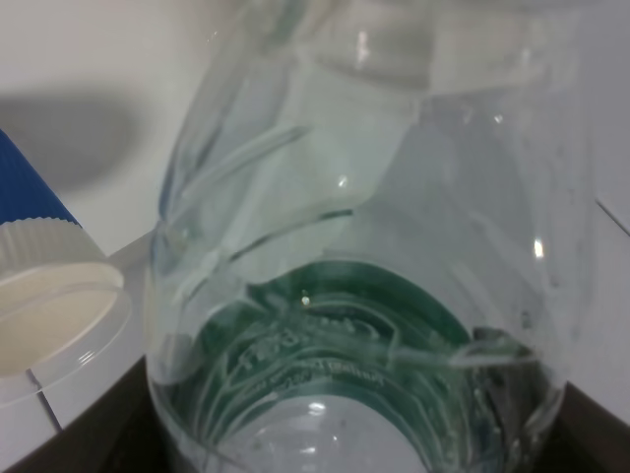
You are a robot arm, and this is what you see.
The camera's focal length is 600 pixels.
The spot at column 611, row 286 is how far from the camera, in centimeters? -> 40.2 centimeters
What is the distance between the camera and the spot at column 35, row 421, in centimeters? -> 39.1 centimeters
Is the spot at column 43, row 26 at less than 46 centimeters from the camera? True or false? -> true
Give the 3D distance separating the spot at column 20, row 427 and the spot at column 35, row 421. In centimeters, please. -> 1.0 centimeters
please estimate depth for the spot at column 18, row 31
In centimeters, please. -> 20.4 centimeters
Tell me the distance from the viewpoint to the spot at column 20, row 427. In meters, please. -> 0.388 meters
